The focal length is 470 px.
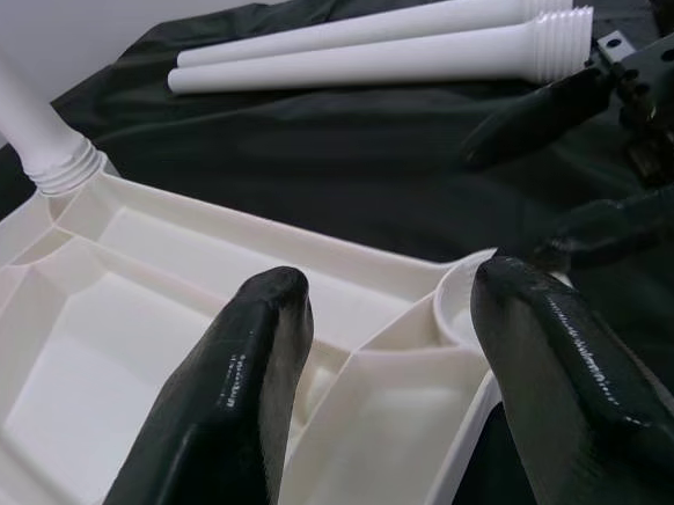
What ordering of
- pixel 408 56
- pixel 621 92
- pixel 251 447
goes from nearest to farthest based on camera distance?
pixel 251 447 < pixel 621 92 < pixel 408 56

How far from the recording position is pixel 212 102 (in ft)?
1.469

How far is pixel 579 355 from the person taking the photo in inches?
2.44

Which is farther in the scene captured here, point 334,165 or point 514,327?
point 334,165

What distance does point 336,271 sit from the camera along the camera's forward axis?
249 mm

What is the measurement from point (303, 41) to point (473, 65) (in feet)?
0.570

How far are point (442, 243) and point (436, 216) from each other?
22 mm

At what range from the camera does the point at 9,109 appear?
0.309m

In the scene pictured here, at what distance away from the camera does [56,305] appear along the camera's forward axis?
29.5 cm

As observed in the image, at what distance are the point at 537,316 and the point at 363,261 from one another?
16.3 cm

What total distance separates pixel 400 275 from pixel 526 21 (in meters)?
0.257

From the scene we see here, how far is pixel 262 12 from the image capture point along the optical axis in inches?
22.95

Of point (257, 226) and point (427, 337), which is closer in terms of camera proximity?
point (427, 337)

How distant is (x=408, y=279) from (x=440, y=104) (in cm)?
17.3

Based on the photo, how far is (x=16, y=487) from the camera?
21.8cm

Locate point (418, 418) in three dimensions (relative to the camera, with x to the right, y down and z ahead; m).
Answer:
(0.031, 0.064, 0.179)

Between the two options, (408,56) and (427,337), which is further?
(408,56)

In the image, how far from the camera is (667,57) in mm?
170

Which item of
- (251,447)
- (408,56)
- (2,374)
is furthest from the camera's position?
(408,56)

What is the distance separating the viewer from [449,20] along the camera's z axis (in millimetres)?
392

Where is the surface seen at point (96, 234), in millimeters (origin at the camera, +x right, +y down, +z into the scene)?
(-170, -13, 339)

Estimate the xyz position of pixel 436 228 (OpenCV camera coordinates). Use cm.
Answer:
(5.3, -1.3, 25.3)
